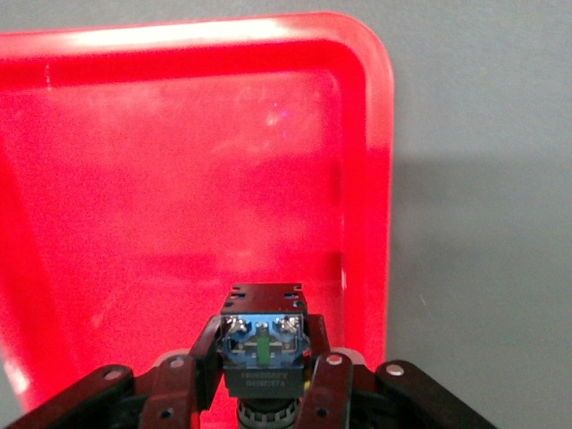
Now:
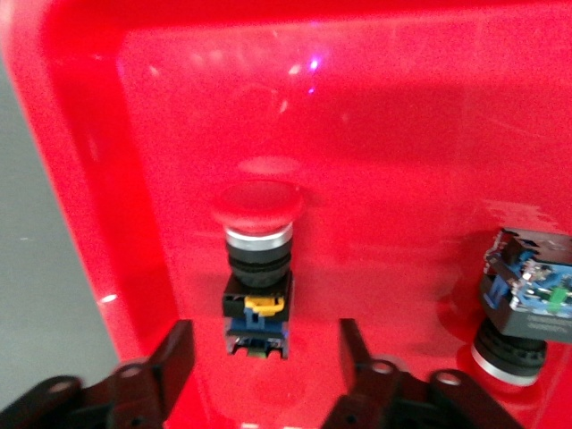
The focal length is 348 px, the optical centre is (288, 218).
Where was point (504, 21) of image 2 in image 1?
[226, 81]
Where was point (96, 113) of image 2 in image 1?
out of view
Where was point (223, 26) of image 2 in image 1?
[60, 86]
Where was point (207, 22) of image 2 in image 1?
[49, 84]
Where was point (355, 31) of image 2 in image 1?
[141, 88]
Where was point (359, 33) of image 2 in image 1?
[144, 89]
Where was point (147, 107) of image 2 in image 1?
[15, 137]
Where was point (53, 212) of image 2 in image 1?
out of view
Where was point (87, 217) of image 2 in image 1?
out of view
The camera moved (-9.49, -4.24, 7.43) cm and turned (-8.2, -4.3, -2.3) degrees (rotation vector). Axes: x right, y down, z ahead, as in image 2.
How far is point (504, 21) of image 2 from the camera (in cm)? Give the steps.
Match in image 1: (226, 81)
Lens distortion: small
With the camera's turn undone = (226, 81) rotated by (8.2, 4.3, 2.3) degrees = (256, 19)
Disparity in x = 256 − 504 = -248 px
Pixels from centre = 256 − 288 = -32 px
Depth = (focal length × move right − pixels from centre × move ahead) ÷ disparity = (348 × (-9.49) − (-32) × 7.43) ÷ (-248) = (-3302.52 − (-237.76)) ÷ (-248) = -3064.76 ÷ (-248) = 12.4 cm
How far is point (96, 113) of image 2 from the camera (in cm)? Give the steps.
Match in image 1: out of view, so can't triangulate
Estimated depth ≈ 13.9 cm
